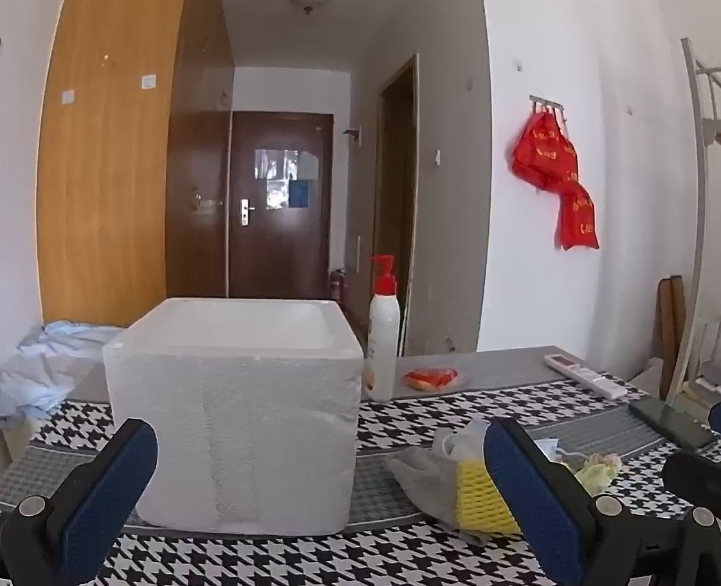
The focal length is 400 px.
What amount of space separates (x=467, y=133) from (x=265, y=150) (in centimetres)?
260.3

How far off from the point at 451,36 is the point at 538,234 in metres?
1.09

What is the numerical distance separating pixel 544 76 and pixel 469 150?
1.751 feet

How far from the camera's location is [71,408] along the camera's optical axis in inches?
16.40

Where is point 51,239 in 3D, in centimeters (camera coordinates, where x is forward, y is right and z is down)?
(122.8, -123.0, -23.0)

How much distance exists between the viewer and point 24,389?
2.814ft

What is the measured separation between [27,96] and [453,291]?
2.07m

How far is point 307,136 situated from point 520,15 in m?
2.75

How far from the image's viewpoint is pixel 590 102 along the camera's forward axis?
1.57 m

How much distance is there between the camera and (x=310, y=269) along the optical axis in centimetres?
407.3

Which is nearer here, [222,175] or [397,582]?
[397,582]

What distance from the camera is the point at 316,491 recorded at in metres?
0.27

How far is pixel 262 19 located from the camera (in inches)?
98.47

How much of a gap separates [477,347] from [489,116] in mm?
980

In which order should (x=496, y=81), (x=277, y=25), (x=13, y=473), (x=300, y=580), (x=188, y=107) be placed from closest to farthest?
(x=300, y=580) → (x=13, y=473) → (x=496, y=81) → (x=188, y=107) → (x=277, y=25)

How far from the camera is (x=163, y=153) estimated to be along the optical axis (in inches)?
50.87

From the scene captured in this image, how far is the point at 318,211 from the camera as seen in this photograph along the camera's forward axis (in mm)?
3981

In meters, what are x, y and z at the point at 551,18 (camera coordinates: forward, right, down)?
(1.440, 0.983, -1.349)

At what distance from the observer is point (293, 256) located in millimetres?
4000

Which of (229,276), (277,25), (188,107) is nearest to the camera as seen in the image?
(188,107)

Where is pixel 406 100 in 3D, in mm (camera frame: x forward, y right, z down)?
(2710, 373, -1435)

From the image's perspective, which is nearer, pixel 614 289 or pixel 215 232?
pixel 614 289

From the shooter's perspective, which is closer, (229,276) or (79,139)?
(79,139)
